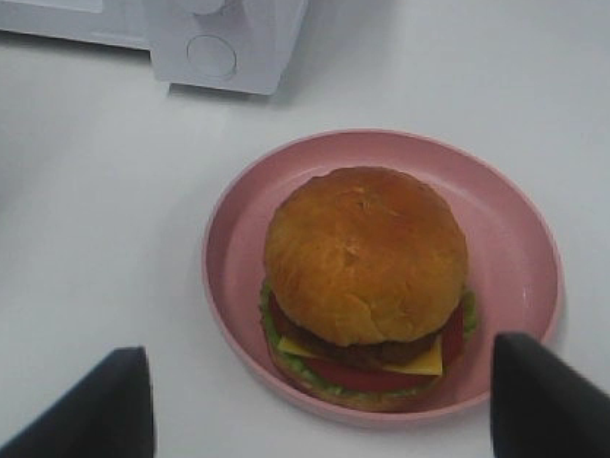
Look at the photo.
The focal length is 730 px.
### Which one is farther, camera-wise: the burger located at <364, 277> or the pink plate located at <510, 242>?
That's the pink plate.

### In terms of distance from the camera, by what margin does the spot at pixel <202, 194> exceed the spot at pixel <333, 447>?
Roughly 0.111 m.

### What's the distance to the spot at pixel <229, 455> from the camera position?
Roughly 0.371 m from the viewpoint.

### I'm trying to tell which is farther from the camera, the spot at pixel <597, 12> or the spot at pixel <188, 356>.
The spot at pixel <597, 12>, by depth.

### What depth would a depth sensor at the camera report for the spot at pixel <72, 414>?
Close to 0.093 m.

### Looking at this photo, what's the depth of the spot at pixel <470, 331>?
About 0.397 m from the camera.

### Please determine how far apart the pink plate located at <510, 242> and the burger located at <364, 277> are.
The distance is about 0.156 m.

